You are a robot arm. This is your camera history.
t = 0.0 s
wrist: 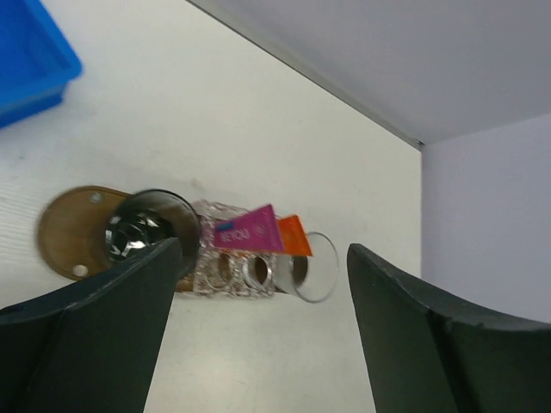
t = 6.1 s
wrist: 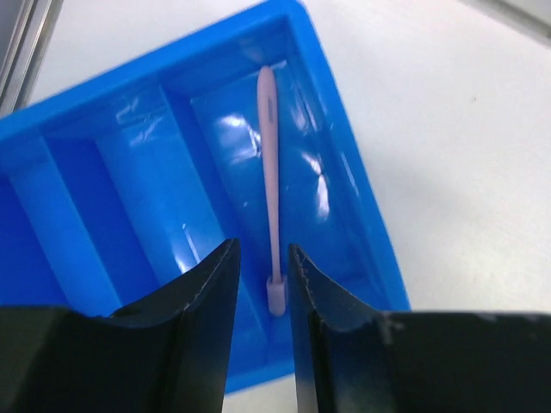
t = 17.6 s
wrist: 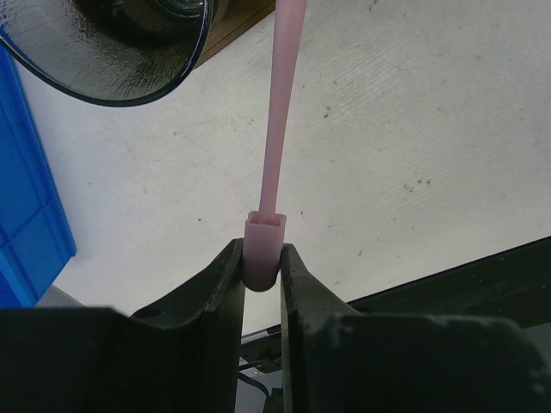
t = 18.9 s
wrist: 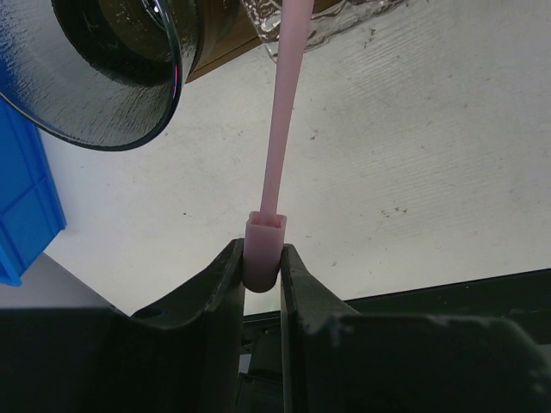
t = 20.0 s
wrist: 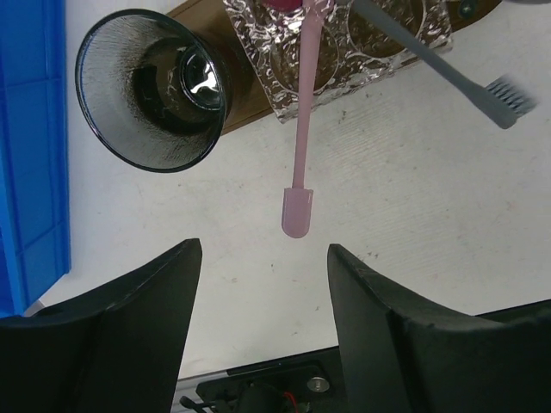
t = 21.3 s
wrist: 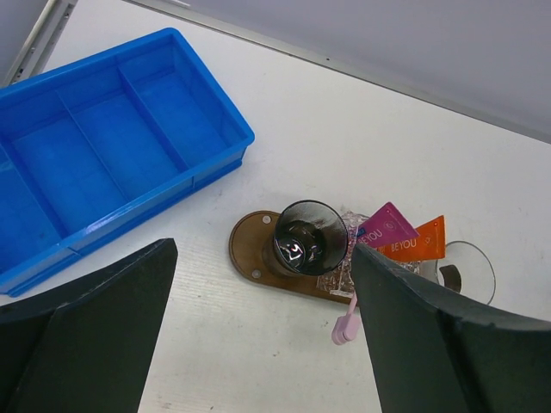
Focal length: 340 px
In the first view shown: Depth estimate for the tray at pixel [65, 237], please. About 0.33 m
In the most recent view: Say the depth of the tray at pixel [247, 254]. About 0.45 m
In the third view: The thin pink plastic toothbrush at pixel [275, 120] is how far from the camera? About 0.12 m
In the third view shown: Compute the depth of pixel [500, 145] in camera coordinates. About 0.26 m
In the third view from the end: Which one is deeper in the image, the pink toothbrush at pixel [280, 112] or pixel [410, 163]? Pixel [410, 163]
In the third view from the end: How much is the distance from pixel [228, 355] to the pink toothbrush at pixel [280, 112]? About 0.08 m
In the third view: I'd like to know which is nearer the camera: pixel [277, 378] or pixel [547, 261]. Pixel [547, 261]
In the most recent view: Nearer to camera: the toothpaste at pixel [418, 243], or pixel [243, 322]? The toothpaste at pixel [418, 243]
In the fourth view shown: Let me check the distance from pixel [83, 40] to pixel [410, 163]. About 0.23 m
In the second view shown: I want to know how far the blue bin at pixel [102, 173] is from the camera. About 0.26 m
